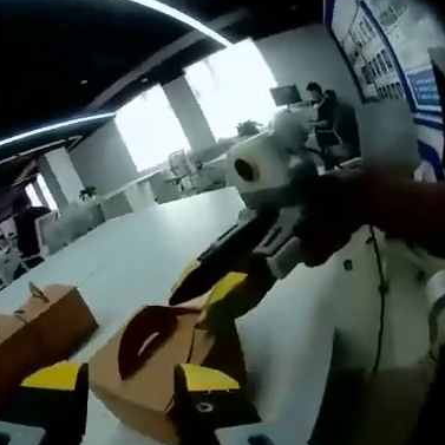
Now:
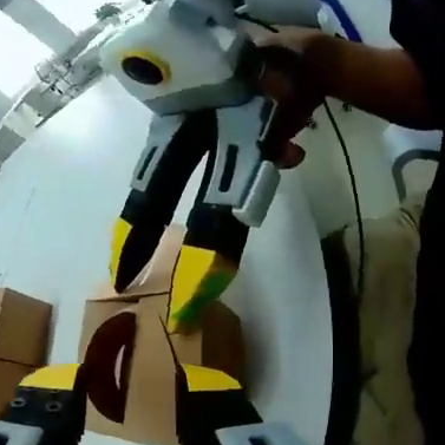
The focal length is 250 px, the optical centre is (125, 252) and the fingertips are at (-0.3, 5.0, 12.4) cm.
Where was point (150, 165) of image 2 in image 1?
[228, 234]
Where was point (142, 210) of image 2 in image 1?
[211, 258]
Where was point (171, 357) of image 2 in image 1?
[187, 353]
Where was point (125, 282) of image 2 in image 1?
[179, 301]
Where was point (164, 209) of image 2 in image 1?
[226, 265]
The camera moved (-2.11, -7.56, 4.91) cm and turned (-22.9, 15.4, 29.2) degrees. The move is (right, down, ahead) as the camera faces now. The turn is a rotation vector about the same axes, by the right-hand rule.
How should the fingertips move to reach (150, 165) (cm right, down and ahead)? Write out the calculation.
Same point in image 1: (228, 234)
Lens distortion: small
With the camera's turn undone = (228, 234) rotated by (22.9, -15.4, -29.2) degrees = (117, 96)
Parallax in y = 96 − 165 = -69 px
Pixels from centre = 96 − 252 = -156 px
Depth = (focal length × move down − pixels from centre × move ahead) / parallax = (250 × (-7.56) − (-156) × 4.91) / (-69) = (-1890 − (-765.96)) / (-69) = -1124.04 / (-69) = 16.3 cm
Right of the camera ≈ 1.7 cm
Down from the camera ≈ -5.9 cm
Offset = (right, down, depth) − fingertips = (1.7, -5.9, 16.3) − (-0.3, 5.0, 12.4) = (2.0, -10.9, 3.9) cm
Would the fingertips close on that exact spot? no
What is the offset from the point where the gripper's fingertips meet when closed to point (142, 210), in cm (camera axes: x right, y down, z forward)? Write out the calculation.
Same point in image 1: (211, 258)
Lens distortion: small
With the camera's turn undone = (211, 258) rotated by (22.9, -15.4, -29.2) degrees = (113, 131)
Parallax in y = 131 − 210 = -79 px
Pixels from centre = 131 − 252 = -121 px
Depth = (focal length × move down − pixels from centre × move ahead) / parallax = (250 × (-7.56) − (-121) × 4.91) / (-79) = (-1890 − (-594.11)) / (-79) = -1295.89 / (-79) = 16.4 cm
Right of the camera = (x − centre x) × depth / focal length = (142 − 125) × 16.4 / 250 = 1.1 cm
Down from the camera = (y − centre y) × depth / focal length = (210 − 252) × 16.4 / 250 = -2.8 cm
Offset = (right, down, depth) − fingertips = (1.1, -2.8, 16.4) − (-0.3, 5.0, 12.4) = (1.4, -7.8, 4.0) cm
Would the fingertips close on that exact spot? no
